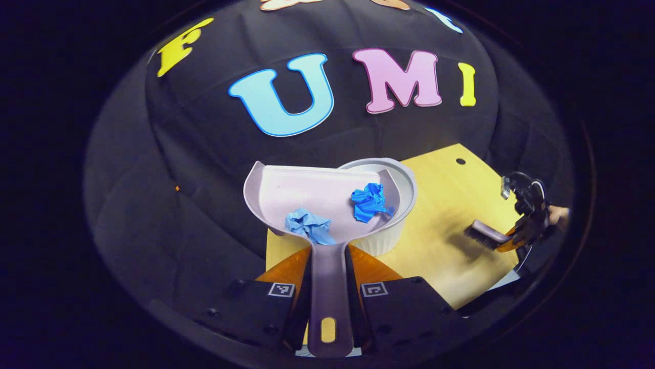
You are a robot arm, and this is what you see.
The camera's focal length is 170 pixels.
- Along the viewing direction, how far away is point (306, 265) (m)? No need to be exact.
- approx. 0.11 m
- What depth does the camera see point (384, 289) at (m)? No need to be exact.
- approx. 0.07 m
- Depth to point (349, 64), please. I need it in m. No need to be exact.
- approx. 0.28 m
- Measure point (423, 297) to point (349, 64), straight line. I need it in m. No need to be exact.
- approx. 0.46 m
